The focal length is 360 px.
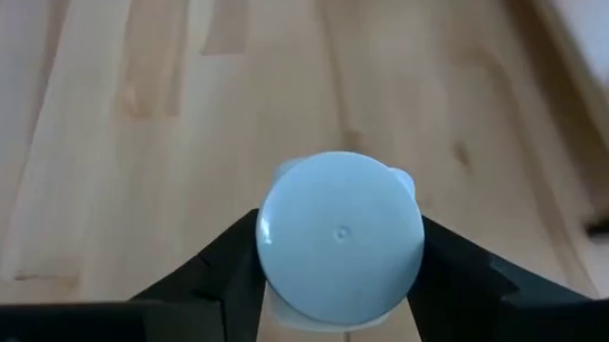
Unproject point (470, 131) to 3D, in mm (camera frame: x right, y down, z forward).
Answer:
(105, -25, 228)

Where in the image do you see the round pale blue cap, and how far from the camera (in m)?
(340, 243), 0.085 m

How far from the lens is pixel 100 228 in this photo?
0.197 m

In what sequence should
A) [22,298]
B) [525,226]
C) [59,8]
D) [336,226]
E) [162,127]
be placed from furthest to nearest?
1. [59,8]
2. [162,127]
3. [525,226]
4. [22,298]
5. [336,226]

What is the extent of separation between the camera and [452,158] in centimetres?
22.0

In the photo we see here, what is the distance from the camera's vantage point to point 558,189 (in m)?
0.213

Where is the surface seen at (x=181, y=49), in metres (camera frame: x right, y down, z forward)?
(-0.085, -0.083, 0.250)

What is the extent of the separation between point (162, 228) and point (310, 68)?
0.137 meters

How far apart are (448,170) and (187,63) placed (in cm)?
18.2

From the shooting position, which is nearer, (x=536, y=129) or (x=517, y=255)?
(x=517, y=255)

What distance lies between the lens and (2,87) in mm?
233

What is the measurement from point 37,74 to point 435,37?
0.273m

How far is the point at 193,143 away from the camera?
0.220m

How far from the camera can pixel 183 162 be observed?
8.44 inches

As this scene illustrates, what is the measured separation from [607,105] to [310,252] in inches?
7.53

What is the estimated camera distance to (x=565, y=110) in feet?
0.775

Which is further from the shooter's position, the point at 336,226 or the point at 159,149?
the point at 159,149

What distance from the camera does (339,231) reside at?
0.085 m
